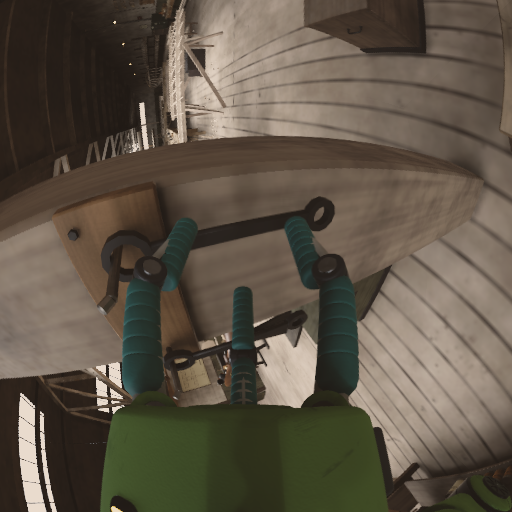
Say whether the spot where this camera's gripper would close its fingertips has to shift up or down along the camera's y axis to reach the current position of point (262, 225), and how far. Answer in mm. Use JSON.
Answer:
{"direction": "up", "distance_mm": 27}

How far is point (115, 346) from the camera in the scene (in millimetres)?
230

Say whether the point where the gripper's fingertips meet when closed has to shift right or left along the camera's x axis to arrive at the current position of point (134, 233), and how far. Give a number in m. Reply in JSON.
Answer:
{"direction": "left", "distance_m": 0.073}

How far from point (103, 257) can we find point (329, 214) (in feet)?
0.627

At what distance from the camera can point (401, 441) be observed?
128.1cm

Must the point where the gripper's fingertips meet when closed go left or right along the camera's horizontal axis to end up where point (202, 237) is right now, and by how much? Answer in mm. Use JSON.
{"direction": "left", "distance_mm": 30}

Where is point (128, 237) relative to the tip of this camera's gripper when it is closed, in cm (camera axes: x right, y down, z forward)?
(-7.5, -1.5, -0.3)

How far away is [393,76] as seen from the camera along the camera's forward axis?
0.833 metres

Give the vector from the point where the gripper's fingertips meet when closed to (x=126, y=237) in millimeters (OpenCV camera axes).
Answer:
(-77, -15, -3)

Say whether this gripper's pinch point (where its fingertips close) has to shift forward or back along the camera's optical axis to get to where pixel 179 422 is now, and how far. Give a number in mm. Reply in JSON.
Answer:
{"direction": "back", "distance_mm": 101}

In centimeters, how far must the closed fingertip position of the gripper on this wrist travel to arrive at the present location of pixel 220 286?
12.7

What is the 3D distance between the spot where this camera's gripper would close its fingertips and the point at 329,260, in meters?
0.060

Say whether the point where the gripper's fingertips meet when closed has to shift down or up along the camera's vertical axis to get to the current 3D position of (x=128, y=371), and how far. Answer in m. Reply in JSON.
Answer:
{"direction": "down", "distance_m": 0.031}

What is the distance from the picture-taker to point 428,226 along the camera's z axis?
443 millimetres

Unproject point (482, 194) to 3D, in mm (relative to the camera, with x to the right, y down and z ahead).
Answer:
(1136, -308, 639)

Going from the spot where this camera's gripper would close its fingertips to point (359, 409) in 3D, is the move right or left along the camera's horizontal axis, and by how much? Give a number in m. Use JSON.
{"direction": "right", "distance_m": 0.034}

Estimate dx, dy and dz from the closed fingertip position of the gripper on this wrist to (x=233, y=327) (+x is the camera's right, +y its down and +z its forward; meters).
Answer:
(-0.005, 0.042, 0.002)

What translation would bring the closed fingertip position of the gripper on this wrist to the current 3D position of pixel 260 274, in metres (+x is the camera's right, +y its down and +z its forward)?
(0.014, 0.019, 0.135)
